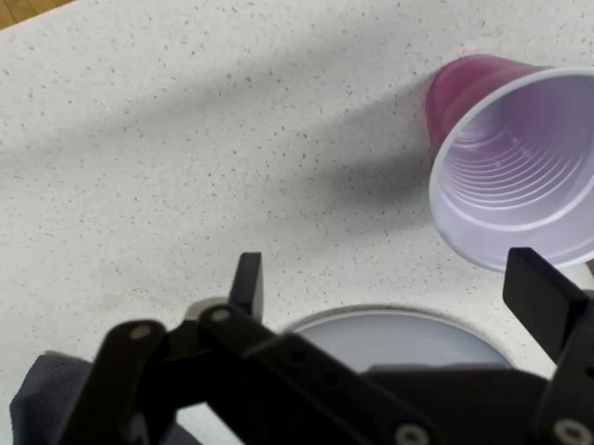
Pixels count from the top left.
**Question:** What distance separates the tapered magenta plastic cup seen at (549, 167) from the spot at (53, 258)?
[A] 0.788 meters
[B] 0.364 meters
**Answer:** [B]

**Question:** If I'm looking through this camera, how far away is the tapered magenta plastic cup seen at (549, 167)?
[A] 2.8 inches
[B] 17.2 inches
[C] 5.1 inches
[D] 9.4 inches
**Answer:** [D]

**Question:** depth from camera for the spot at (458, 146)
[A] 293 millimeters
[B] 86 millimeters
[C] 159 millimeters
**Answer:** [A]

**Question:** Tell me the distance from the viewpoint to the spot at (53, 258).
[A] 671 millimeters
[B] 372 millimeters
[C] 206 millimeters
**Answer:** [B]

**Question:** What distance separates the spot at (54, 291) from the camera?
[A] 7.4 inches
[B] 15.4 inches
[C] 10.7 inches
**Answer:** [B]

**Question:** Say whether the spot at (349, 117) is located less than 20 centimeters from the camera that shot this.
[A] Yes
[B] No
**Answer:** [B]

